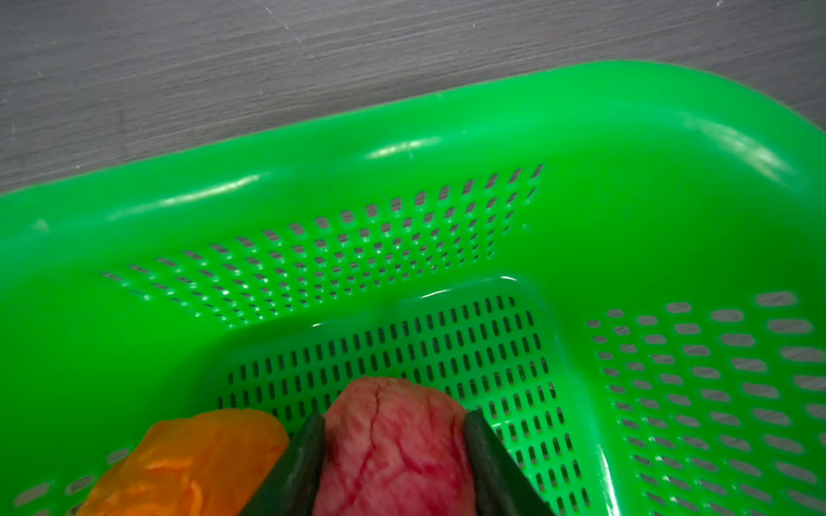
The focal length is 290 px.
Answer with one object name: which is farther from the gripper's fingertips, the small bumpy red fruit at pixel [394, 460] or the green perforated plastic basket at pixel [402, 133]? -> green perforated plastic basket
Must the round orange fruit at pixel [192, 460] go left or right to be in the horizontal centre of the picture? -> right
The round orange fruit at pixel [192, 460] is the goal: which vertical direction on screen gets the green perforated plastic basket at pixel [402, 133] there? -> down
